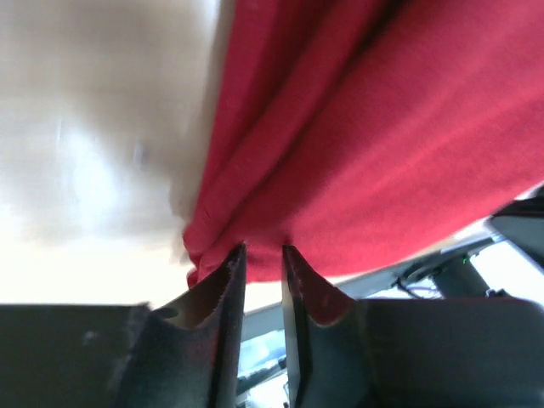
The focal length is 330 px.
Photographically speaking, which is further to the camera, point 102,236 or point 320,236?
point 320,236

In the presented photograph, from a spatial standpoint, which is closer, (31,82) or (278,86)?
(31,82)

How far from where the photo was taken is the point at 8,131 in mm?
74

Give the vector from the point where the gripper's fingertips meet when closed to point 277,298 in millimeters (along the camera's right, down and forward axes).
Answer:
(8, 65, 149)

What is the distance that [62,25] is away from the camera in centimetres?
6.2

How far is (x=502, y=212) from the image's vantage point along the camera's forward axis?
0.227 metres

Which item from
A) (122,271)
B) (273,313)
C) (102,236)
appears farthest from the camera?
(273,313)

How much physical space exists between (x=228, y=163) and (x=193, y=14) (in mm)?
49

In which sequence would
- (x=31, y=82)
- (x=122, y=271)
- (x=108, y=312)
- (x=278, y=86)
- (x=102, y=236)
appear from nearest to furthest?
(x=108, y=312), (x=31, y=82), (x=278, y=86), (x=102, y=236), (x=122, y=271)

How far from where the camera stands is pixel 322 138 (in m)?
0.111

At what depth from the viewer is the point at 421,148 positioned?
137 mm

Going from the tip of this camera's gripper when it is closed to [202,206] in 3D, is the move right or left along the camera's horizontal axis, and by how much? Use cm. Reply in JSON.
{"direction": "left", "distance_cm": 2.3}

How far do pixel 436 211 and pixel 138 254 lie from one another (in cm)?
16.6

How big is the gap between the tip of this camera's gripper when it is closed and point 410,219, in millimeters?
99

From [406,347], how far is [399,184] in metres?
0.138

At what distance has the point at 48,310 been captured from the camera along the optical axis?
0.033m

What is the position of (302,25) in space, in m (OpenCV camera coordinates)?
(0.007, -0.044, 0.081)

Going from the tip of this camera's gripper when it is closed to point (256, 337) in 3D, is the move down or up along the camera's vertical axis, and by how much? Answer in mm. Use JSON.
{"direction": "down", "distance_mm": 141}

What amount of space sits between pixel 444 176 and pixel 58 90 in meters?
0.169

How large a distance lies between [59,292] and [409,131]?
157 mm

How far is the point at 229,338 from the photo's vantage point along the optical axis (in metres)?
0.084

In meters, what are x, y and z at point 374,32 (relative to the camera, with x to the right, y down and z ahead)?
(0.028, -0.047, 0.090)

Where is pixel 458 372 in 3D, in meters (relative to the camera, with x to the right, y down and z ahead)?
(0.017, 0.015, 0.030)

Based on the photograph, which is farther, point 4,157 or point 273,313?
point 273,313

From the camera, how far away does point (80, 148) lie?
0.086 m

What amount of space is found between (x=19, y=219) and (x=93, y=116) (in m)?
0.045

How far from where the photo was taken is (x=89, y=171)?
9.3 cm
